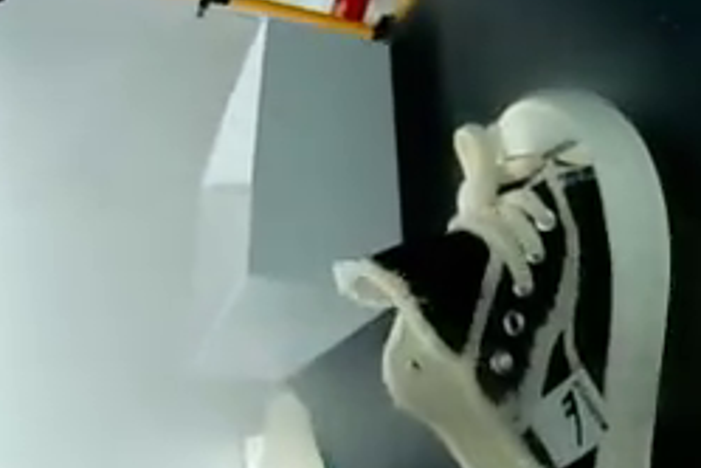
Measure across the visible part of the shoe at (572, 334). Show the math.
Real size ≈ 14.3 cm
Opposite edges: (409, 412), (669, 289)
Size in the image = √((669 - 409)² + (412 - 289)²) = 288 px
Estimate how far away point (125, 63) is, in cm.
170.0
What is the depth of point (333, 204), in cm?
51.2
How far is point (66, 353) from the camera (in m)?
1.482
